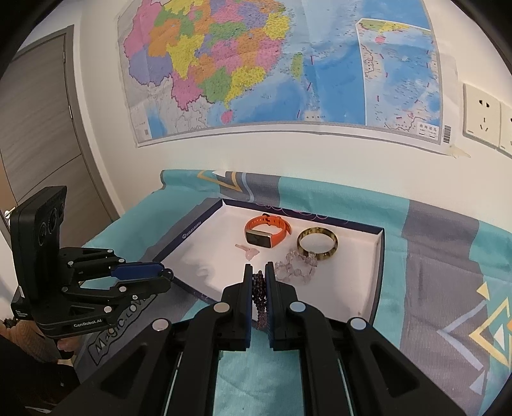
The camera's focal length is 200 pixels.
- Relative to the orange watch at (260,239), where is the map at (201,65) along the camera's left/right, up/down and forward/back axes? Measure in m. Positive means right and up and forward. Answer in JSON.
- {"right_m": -0.127, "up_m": 0.369, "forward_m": 0.030}
- Given a 0.1 m finger opening, is the orange watch too wide? Answer in JSON.
- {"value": false}
